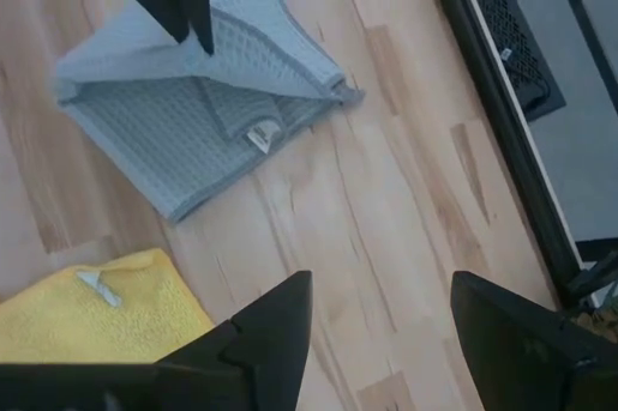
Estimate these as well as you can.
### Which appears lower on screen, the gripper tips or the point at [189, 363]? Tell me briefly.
The point at [189, 363] is lower in the 2D image.

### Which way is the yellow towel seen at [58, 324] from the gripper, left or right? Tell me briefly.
Easy: left.

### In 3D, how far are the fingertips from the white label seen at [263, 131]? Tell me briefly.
Around 25.7 centimeters, I'd say.

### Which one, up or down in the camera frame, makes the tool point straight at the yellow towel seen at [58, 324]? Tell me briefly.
Down, as the camera sees it.

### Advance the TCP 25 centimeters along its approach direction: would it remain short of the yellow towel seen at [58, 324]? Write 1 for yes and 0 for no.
0

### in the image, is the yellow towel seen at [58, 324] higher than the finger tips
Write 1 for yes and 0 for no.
0.

